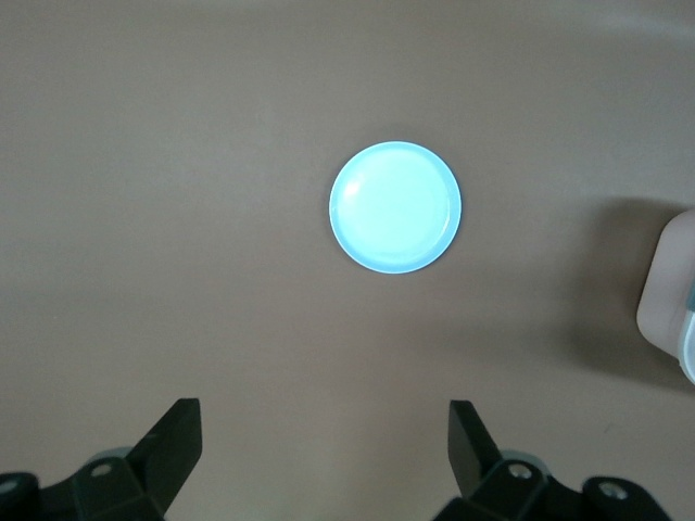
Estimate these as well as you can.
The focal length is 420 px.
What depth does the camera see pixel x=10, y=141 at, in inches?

About 25.6 inches from the camera.

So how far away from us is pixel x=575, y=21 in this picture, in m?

Roughly 0.565 metres from the viewpoint.

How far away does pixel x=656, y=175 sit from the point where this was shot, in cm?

Roughly 57.9 centimetres from the viewpoint.

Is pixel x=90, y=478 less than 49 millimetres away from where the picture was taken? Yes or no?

No.

